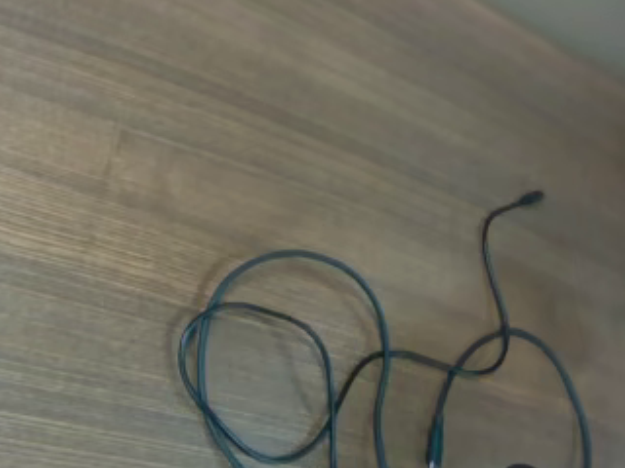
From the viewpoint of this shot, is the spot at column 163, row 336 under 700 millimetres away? yes
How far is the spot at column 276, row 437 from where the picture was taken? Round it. Looks like 15 inches.
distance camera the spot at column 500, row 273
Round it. 21 inches from the camera.
